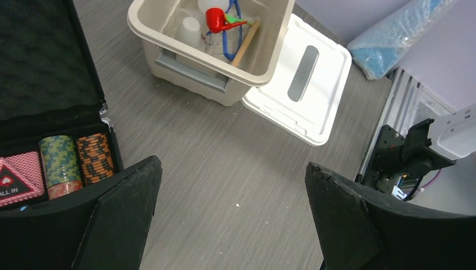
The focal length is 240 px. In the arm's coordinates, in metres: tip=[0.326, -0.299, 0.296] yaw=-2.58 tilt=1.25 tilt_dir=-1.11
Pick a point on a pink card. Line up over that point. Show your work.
Pink card: pixel (14, 183)
Spot straight below the gripper: (188, 204)
Error right in the picture ≈ -0.236 m
Error up in the picture ≈ 0.021 m
Picture right, in the arm's axes = (cos(yaw), sin(yaw)) = (cos(-2.58), sin(-2.58)) = (-0.846, -0.533)
Picture up, in the arm's axes = (-sin(yaw), cos(yaw)) = (0.533, -0.846)
Move = error right · picture right + error up · picture up = -0.236 · (-0.846, -0.533) + 0.021 · (0.533, -0.846) = (0.211, 0.108) m
Target = tip + move = (0.326, -0.299) + (0.211, 0.108) = (0.537, -0.191) m
Length of the move = √(0.211² + 0.108²) = 0.237 m
Lined up before moving (within 0.02 m)? 0.237 ≥ 0.02, so no
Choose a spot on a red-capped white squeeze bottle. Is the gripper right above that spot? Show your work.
Red-capped white squeeze bottle: pixel (216, 18)
Spot straight below the gripper: (188, 204)
Error right in the picture ≈ 0.020 m
Error up in the picture ≈ 0.318 m
Picture right, in the arm's axes = (cos(yaw), sin(yaw)) = (cos(-2.58), sin(-2.58)) = (-0.846, -0.533)
Picture up, in the arm's axes = (-sin(yaw), cos(yaw)) = (0.533, -0.846)
Move = error right · picture right + error up · picture up = 0.020 · (-0.846, -0.533) + 0.318 · (0.533, -0.846) = (0.153, -0.280) m
Target = tip + move = (0.326, -0.299) + (0.153, -0.280) = (0.479, -0.579) m
Length of the move = √(0.153² + (-0.280)²) = 0.319 m
Lined up (within 0.02 m)? 0.319 ≥ 0.02, so no
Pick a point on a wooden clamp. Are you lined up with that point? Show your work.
Wooden clamp: pixel (246, 44)
Spot straight below the gripper: (188, 204)
Error right in the picture ≈ 0.092 m
Error up in the picture ≈ 0.317 m
Picture right, in the arm's axes = (cos(yaw), sin(yaw)) = (cos(-2.58), sin(-2.58)) = (-0.846, -0.533)
Picture up, in the arm's axes = (-sin(yaw), cos(yaw)) = (0.533, -0.846)
Move = error right · picture right + error up · picture up = 0.092 · (-0.846, -0.533) + 0.317 · (0.533, -0.846) = (0.091, -0.317) m
Target = tip + move = (0.326, -0.299) + (0.091, -0.317) = (0.417, -0.616) m
Length of the move = √(0.091² + (-0.317)²) = 0.330 m
Lined up (within 0.02 m)? 0.330 ≥ 0.02, so no
